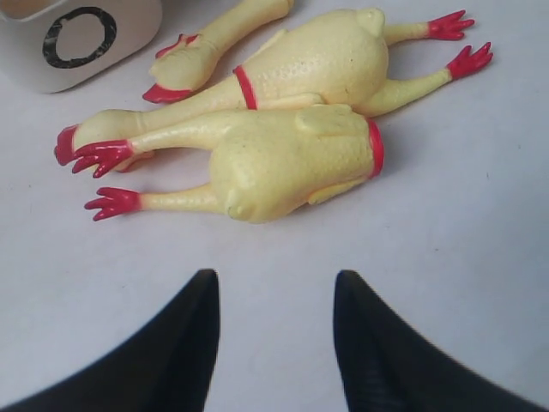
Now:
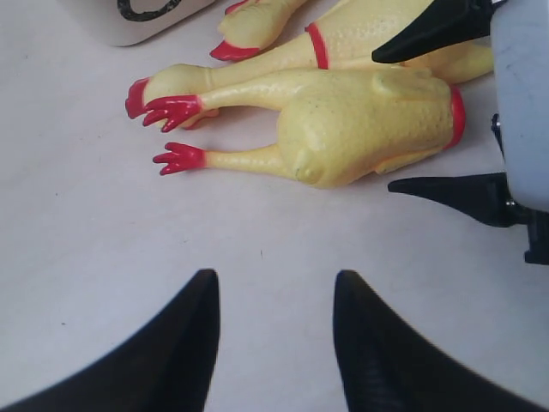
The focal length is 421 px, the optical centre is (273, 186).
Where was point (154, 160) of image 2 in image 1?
[86, 206]
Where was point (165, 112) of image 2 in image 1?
[96, 157]
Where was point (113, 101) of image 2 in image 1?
[43, 148]
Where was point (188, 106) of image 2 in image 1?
[118, 150]
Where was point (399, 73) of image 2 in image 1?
[320, 111]
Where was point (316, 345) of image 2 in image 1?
[261, 381]
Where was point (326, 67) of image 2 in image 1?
[254, 107]
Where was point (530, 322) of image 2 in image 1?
[460, 337]
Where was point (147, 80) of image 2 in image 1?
[75, 127]
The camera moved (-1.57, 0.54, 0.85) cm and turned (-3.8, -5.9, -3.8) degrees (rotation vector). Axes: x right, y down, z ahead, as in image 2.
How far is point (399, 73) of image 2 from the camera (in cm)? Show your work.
Match in image 1: (320, 111)
Lens distortion: small
Without the rotation = (320, 111) rotated by (3.8, 5.9, 3.8) degrees = (372, 85)
Disparity in x = 372 − 399 = -27 px
Pixels from centre = 372 − 273 = 99 px
Depth = (focal length × move right − pixels from centre × move ahead) / disparity = (421 × (-1.57) − 99 × 0.85) / (-27) = (-660.97 − 84.15) / (-27) = -745.12 / (-27) = 27.6 cm
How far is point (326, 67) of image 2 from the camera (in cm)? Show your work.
Match in image 1: (254, 107)
Lens distortion: small
Without the rotation = (254, 107) rotated by (3.8, 5.9, 3.8) degrees = (304, 78)
Disparity in x = 304 − 326 = -22 px
Pixels from centre = 304 − 273 = 31 px
Depth = (focal length × move right − pixels from centre × move ahead) / disparity = (421 × (-1.57) − 31 × 0.85) / (-22) = (-660.97 − 26.35) / (-22) = -687.32 / (-22) = 31.2 cm
